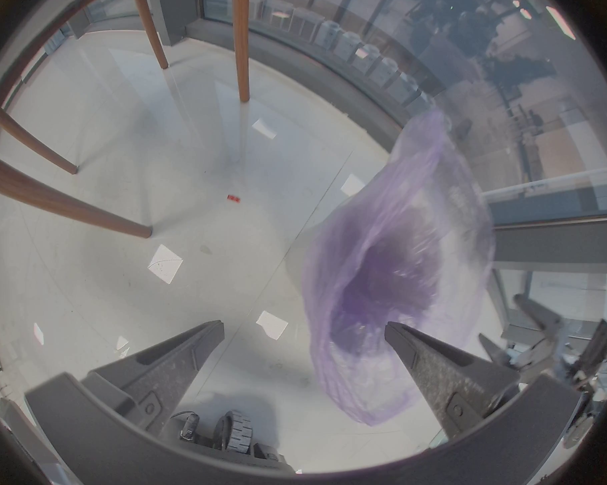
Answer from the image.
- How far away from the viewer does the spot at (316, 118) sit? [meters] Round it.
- 0.43 m
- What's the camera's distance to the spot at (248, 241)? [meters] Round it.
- 0.38 m
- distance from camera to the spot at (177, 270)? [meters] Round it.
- 0.34 m
